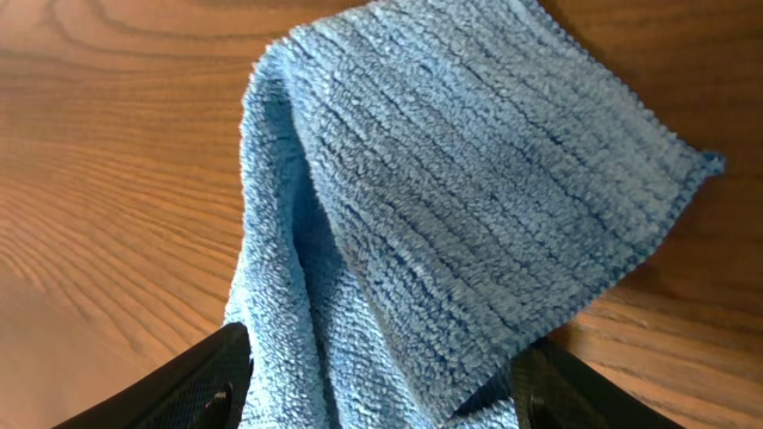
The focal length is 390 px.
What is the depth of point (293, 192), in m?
0.14
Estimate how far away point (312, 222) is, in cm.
14.4
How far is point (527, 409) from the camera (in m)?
0.08
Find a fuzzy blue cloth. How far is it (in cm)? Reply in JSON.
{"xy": [472, 180], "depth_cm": 10.5}
